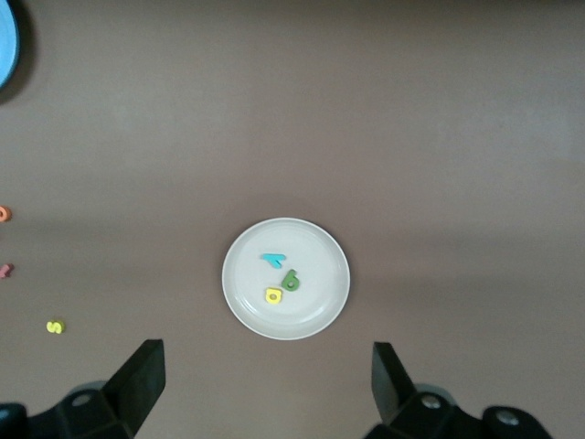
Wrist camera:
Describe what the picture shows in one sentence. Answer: A white plate holding three small colourful pieces sits on a plain greyish-brown surface, with a few more small pieces and part of a blue round object at the left and black gripper fingers at the bottom.
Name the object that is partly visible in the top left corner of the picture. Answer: A blue round object, perhaps a plate
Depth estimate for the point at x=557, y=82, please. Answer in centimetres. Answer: 50.8
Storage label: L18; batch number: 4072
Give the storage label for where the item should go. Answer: L18
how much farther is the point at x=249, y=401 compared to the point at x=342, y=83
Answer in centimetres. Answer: 9.2
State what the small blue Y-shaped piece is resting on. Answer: The blue Y-shaped piece is on the white plate.
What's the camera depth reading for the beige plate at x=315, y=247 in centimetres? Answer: 55.6
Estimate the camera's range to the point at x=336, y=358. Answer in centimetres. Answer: 59.1
